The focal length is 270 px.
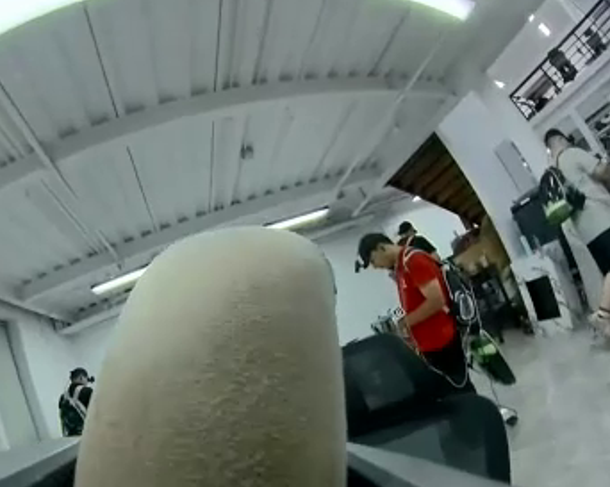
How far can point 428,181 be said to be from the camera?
4.912 metres

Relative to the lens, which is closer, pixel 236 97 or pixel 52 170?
pixel 52 170

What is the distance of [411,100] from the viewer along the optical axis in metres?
3.443

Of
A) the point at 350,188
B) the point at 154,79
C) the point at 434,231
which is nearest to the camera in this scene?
the point at 154,79

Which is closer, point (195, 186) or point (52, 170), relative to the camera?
point (52, 170)

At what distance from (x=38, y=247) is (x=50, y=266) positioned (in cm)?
50.4

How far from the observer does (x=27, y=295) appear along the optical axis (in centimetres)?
213.0

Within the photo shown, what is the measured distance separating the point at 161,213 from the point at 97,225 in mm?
757

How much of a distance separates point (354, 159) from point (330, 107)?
1.083m

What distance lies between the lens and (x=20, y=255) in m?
1.819

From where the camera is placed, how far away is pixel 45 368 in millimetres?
2187

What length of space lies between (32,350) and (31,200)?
7.300 ft

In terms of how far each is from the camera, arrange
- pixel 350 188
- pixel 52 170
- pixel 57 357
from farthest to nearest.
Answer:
pixel 350 188
pixel 57 357
pixel 52 170

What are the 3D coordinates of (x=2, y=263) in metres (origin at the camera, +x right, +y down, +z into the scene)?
(-3.054, -0.018, 1.682)

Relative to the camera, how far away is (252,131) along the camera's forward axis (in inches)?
102.98

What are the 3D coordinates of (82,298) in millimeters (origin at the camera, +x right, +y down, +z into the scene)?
(-3449, 721, 3225)

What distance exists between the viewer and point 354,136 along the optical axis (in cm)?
365.5

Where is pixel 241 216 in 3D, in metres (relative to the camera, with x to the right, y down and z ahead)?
(-0.823, -0.375, 3.611)

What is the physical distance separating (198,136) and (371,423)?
245.4cm

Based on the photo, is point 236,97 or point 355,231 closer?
point 236,97

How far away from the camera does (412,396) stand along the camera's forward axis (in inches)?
18.63

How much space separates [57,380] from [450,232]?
306.21 inches

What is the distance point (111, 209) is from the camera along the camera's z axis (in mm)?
2302
